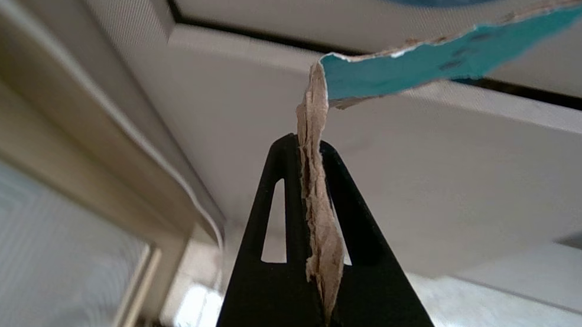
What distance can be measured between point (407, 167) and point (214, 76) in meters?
0.19

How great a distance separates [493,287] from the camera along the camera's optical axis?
75.2cm

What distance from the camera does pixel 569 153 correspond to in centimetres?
28.2

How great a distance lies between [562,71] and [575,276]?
66.2 cm

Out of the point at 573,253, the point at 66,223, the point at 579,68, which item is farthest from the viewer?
the point at 573,253

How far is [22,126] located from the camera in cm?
32.1

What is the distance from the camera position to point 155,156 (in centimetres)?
43.1

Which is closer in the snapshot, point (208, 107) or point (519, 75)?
point (519, 75)

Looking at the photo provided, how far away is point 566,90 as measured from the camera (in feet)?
0.81

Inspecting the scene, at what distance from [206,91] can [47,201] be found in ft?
0.80

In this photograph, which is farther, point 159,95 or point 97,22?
point 159,95

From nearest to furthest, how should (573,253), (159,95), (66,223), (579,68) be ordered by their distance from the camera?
(579,68)
(159,95)
(66,223)
(573,253)

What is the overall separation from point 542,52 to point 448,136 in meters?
0.09

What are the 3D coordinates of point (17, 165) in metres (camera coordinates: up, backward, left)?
(-0.002, -0.345, 0.259)

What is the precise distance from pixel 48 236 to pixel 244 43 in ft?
1.12

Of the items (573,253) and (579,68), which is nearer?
(579,68)

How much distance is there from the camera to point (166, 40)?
0.26 meters

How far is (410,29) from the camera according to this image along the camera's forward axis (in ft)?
0.75

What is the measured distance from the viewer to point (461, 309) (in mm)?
735

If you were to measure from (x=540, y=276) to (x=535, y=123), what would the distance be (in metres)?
0.60

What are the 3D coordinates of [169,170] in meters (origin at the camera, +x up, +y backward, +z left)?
(-0.009, -0.478, 0.154)

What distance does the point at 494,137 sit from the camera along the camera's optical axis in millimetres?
282

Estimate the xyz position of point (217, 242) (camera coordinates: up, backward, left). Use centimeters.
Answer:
(-16.3, -78.7, 15.5)
